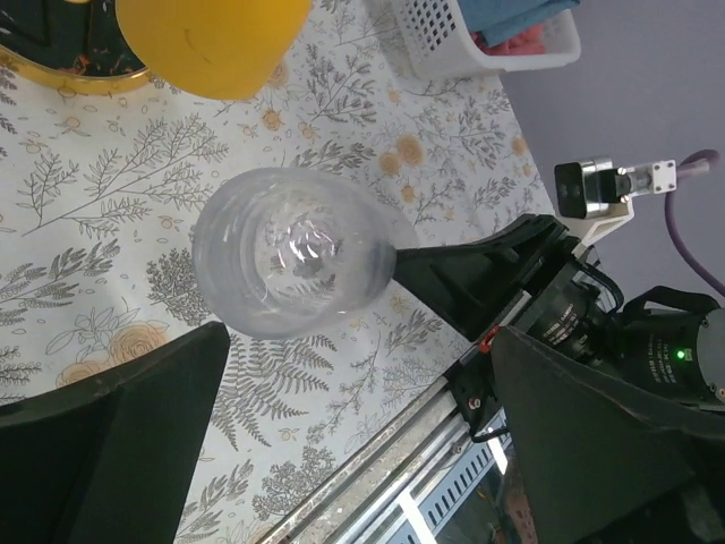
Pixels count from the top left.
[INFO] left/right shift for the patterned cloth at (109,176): Left by 19.1 cm
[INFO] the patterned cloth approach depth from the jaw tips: 19.2 cm
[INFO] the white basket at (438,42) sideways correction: Right by 8.6 cm
